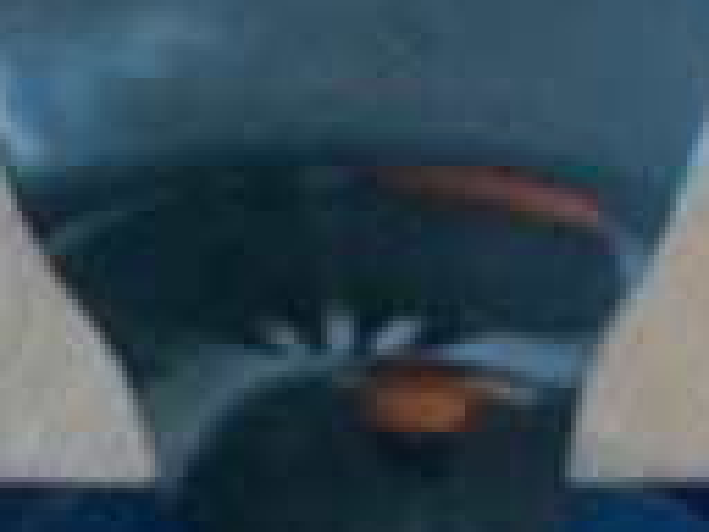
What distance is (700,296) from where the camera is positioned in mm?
370

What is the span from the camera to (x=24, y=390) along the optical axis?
32.5 cm

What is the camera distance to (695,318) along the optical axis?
0.37 m

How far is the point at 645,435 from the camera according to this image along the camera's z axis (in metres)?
0.36

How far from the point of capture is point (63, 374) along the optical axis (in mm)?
328
